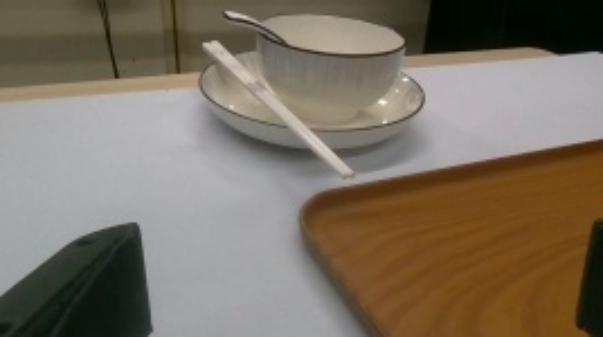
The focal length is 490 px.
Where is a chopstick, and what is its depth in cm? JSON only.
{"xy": [257, 86], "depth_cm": 36.5}
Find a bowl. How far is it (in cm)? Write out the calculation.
Position in the image: (334, 70)
Edge pixels: (261, 65), (396, 76)
Span in the image = √((396 − 261)² + (76 − 65)²) = 135 px
Real span ≈ 9.9 cm
Depth = focal length × real span / span in the image = 490 × 9.9 / 135 = 35.9 cm
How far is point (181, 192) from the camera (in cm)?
30.2
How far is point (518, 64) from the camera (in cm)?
61.7
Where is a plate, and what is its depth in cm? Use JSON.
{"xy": [406, 104], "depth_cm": 39.5}
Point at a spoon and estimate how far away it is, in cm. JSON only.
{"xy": [239, 19], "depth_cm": 33.0}
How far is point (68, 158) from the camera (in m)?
0.324
